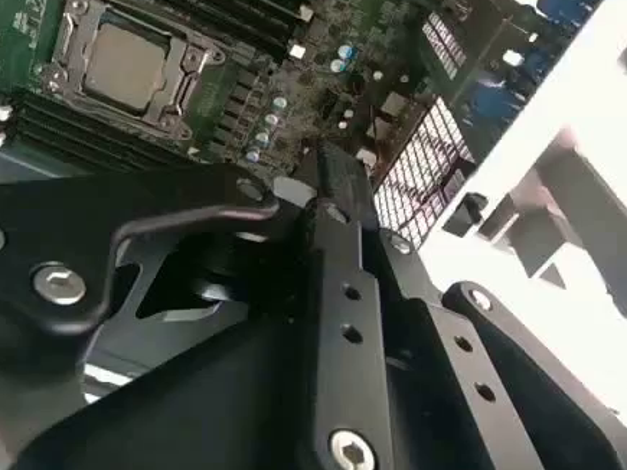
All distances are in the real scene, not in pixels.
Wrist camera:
Tell me how far it is between the spot at (291, 437) and the spot at (411, 117). A rough figure will do. Answer in a sentence.
Answer:
I'd say 11 inches.
Between the spot at (366, 41) and the spot at (68, 413), what's the distance? A rough figure will do. Tell me briefly.
Answer:
Around 12 inches.
How much distance separates the camera from the spot at (68, 413)? A rough figure will do. Answer in a sentence.
Answer:
It's roughly 3 inches from the lens.
Depth estimate for the spot at (291, 437), please. A rough figure will do. Tell me briefly.
Answer:
Estimated at 3 inches.
How far off is the spot at (493, 81) from the spot at (131, 434)? A rough figure will do. Answer in a sentence.
Answer:
That's roughly 8 inches.
quick check: the spot at (411, 117) or the spot at (131, 434) closer to cam? Answer in a sentence.
Answer:
It's the spot at (131, 434).
